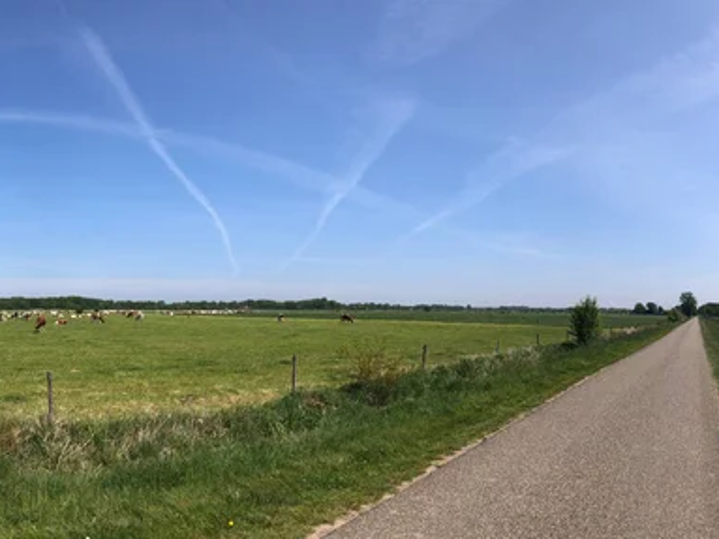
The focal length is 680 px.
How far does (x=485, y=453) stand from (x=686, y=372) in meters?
21.7

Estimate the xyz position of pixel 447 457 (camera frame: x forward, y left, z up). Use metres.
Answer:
(10.87, -1.38, -2.98)

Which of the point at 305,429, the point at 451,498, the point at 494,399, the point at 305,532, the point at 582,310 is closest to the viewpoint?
the point at 305,532

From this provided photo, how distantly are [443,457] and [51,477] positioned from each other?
584cm

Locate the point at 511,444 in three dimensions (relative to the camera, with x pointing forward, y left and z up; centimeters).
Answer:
(1206, -263, -305)

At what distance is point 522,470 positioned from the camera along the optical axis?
32.8 feet

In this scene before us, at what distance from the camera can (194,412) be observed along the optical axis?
1435 cm

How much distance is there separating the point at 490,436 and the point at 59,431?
26.1 feet

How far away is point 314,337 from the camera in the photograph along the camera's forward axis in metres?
59.1

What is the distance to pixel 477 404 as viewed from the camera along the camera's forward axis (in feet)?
55.5

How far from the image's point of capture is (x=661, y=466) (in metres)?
10.6

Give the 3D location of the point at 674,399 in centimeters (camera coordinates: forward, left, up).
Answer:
(1981, -882, -365)

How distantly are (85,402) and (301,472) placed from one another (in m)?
11.5

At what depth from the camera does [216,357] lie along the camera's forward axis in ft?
114

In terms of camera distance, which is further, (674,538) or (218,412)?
(218,412)

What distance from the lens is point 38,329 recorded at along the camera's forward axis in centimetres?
6094

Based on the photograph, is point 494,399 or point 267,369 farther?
point 267,369

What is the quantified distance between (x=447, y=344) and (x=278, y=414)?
1602 inches

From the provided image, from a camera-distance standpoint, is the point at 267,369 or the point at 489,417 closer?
the point at 489,417

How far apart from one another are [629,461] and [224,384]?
15.8 metres

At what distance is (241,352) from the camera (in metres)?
39.4

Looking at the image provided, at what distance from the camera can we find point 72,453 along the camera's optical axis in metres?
10.9

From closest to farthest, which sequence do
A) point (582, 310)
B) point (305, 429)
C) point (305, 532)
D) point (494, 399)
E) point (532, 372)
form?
point (305, 532)
point (305, 429)
point (494, 399)
point (532, 372)
point (582, 310)
